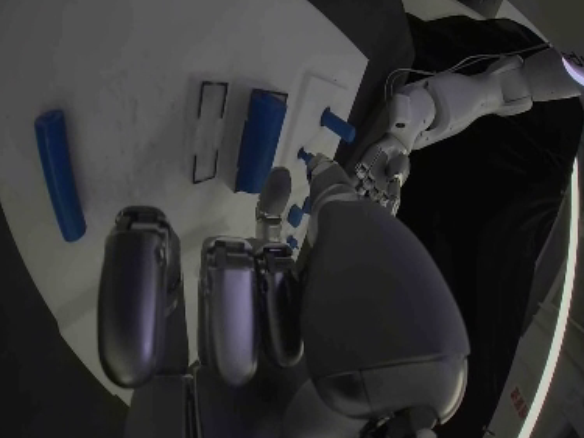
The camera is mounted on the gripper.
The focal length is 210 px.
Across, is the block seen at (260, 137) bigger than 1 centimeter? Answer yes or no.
yes
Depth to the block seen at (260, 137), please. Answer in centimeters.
Roughly 14 centimeters from the viewpoint.
